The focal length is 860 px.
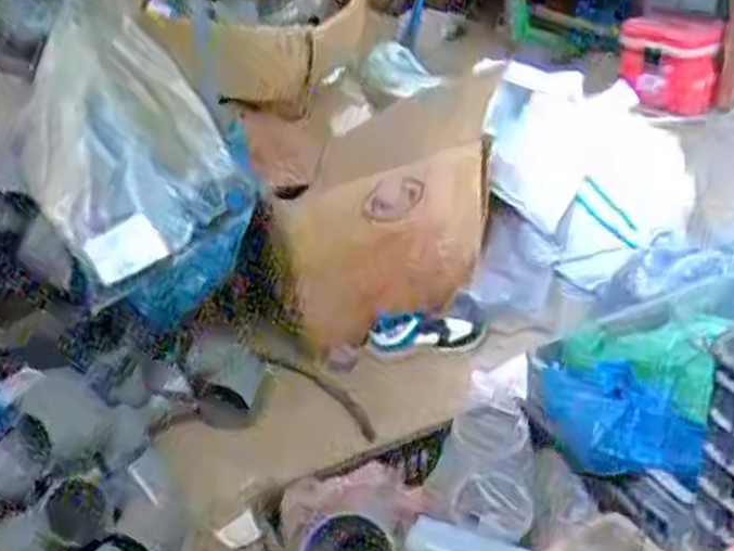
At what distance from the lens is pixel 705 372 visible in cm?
111.2

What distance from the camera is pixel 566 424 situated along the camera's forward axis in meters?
1.18

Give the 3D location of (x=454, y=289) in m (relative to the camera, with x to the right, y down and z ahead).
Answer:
(0.172, 0.027, 1.683)

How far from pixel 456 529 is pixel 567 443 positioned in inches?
12.04

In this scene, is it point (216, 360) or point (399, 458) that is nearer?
point (399, 458)

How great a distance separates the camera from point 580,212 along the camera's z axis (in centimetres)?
165.3

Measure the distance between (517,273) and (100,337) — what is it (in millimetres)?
782

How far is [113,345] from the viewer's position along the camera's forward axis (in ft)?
4.99

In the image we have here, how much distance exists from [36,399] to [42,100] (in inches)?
22.06

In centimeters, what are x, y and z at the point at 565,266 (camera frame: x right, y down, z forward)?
(39.4, -1.8, 169.8)

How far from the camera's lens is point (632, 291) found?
1525 mm

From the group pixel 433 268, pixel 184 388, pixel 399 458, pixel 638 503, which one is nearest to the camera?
pixel 638 503

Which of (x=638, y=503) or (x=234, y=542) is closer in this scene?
(x=638, y=503)

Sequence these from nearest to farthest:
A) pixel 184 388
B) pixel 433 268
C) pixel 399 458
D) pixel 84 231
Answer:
pixel 399 458 < pixel 84 231 < pixel 184 388 < pixel 433 268

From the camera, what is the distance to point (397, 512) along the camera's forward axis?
1.15m

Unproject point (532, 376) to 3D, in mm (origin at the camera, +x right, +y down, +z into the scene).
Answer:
(233, 142, 1196)

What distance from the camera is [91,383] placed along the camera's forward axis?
157.1 centimetres

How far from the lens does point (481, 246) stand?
1.64m

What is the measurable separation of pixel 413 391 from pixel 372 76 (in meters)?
0.93

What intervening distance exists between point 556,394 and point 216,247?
0.63 meters

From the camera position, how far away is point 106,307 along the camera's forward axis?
147.9 centimetres

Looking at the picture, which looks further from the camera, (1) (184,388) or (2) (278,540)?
(1) (184,388)

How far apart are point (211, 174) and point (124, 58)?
22.4 cm
